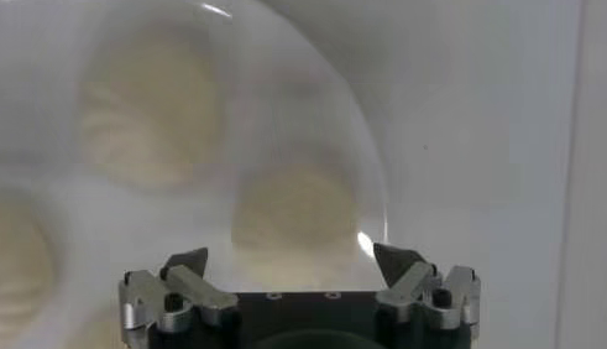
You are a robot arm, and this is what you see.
How far from point (21,240) is point (32,87) in centimeters? Leave out the unit. Answer: 8.4
What is the Euclidean distance between point (50,11) and point (124,94) in centimeters? Leave out the unit. Answer: 5.5
In three-dimensional space, how far apart are point (488,233) and point (263,36) in centimeters? Leave out the unit. Answer: 24.1
Which is farther from the spot the photo was taken from, point (124,94) or point (313,156)? Answer: point (313,156)
Tell me the distance from the camera to point (21,240). (Unit: centimeters) Leave out the unit. Answer: 21.3
